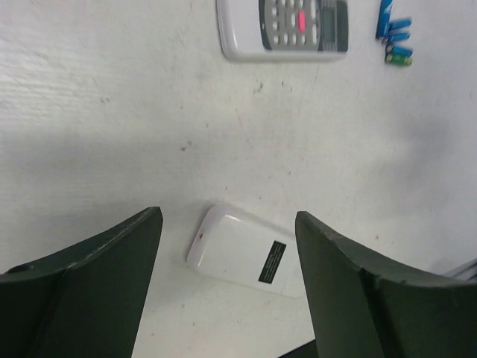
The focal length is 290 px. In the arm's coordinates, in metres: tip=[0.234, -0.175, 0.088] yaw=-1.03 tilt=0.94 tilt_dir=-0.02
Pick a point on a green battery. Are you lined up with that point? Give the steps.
Green battery: at (398, 60)
Where the gripper would land, going straight down: (170, 195)
Gap right in the picture ≈ 0.271 m
Gap up in the picture ≈ 0.134 m
Picture right, in the arm's axes = (cos(yaw), sin(yaw)) = (cos(-1.03), sin(-1.03)) = (0.515, -0.857)
Picture up, in the arm's axes = (-sin(yaw), cos(yaw)) = (0.857, 0.515)
Move = gap right × picture right + gap up × picture up = 0.271 × (0.515, -0.857) + 0.134 × (0.857, 0.515) = (0.254, -0.163) m
Goal = tip + move = (0.234, -0.175) + (0.254, -0.163) = (0.488, -0.338) m
Length of the move = √(0.254² + (-0.163)²) = 0.302 m
Lined up (within 0.02 m)? 0.302 ≥ 0.02, so no
